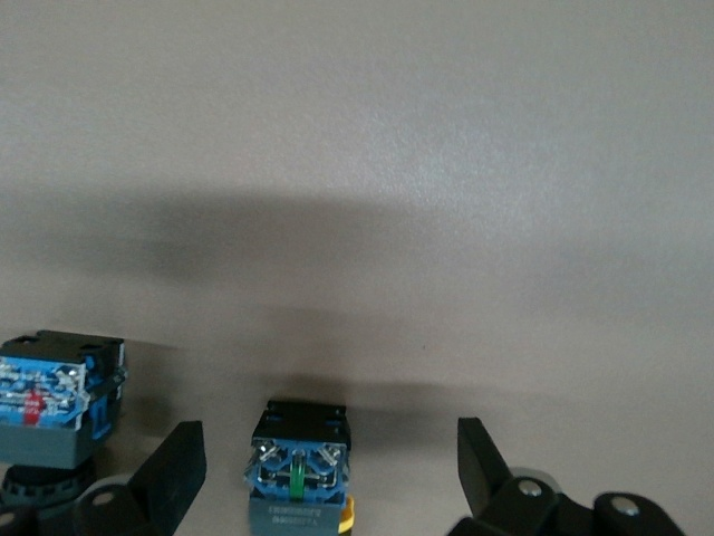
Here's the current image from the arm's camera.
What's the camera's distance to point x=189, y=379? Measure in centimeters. 17.2 cm
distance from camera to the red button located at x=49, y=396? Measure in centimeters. 14.6 cm
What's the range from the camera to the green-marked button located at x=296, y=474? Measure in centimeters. 15.3 cm
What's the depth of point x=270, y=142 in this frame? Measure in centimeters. 15.7 cm
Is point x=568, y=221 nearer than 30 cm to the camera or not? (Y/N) Y
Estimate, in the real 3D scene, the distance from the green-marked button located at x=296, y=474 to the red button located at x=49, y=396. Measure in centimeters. 8.9 cm
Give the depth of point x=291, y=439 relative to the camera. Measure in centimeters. 15.3 cm
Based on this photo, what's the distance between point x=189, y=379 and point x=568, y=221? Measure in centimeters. 16.0 cm
